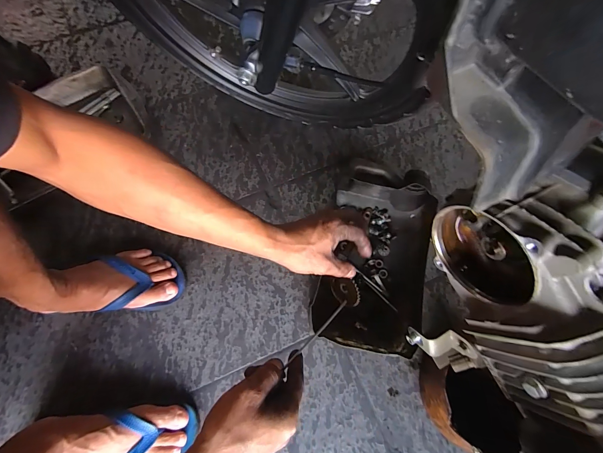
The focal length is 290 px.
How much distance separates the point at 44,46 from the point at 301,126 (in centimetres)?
66.7

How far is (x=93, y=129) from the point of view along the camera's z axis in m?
0.271

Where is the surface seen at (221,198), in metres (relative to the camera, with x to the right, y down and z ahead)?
(-0.091, -0.031, 0.332)

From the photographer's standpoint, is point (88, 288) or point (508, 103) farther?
point (88, 288)

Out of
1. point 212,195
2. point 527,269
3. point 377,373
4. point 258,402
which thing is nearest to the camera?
point 527,269

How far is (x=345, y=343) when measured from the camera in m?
0.432

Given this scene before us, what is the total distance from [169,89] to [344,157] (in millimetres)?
436

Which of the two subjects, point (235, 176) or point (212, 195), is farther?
point (235, 176)

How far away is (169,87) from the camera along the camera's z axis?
67.6 cm

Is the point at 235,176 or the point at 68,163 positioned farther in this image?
the point at 235,176

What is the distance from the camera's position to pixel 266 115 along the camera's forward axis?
66.0 cm

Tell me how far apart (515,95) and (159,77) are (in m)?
0.757

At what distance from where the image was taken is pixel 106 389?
46.8 cm

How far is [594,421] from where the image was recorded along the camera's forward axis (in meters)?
0.175

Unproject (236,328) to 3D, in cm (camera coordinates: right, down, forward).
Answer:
(-11.5, 18.0, 50.6)

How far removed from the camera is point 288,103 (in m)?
0.606

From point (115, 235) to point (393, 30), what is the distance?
81.4 cm

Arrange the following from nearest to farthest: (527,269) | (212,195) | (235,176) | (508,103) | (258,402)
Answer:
(508,103) → (527,269) → (258,402) → (212,195) → (235,176)

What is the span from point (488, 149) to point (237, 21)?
1.384 ft

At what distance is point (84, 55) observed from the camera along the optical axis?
0.699 meters

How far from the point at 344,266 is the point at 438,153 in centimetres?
41.6

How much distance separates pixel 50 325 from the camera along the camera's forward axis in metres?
0.490

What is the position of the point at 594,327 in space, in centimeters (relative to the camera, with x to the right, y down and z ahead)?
(16.3, 5.6, 16.7)
